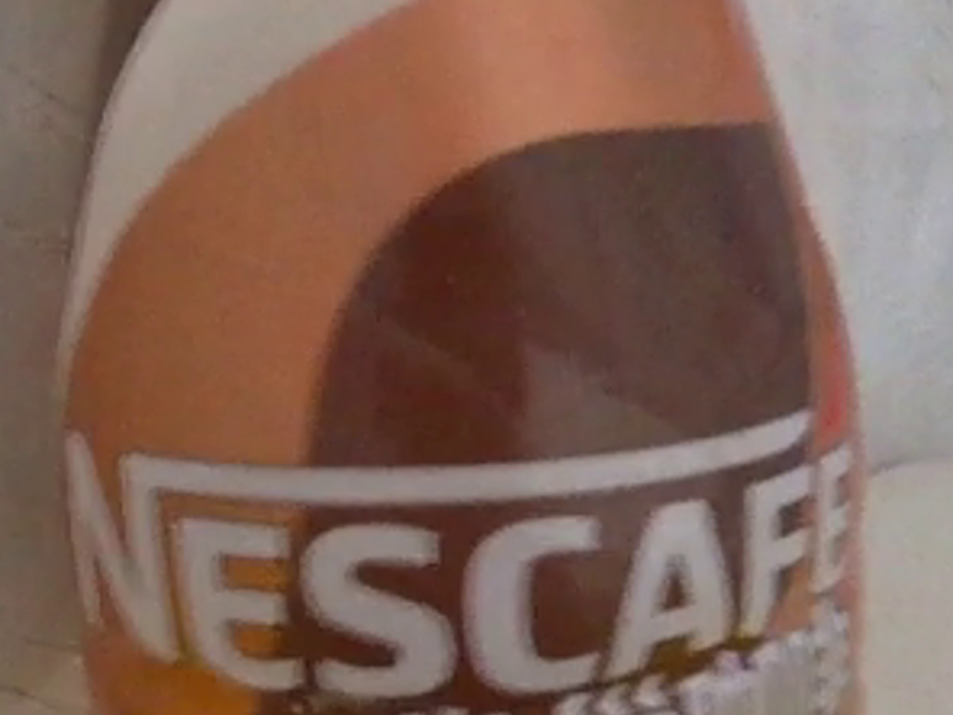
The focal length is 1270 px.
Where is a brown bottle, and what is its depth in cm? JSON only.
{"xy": [458, 362], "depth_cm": 6.8}
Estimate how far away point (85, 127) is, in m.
0.100
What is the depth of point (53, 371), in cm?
10.2
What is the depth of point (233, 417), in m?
0.070
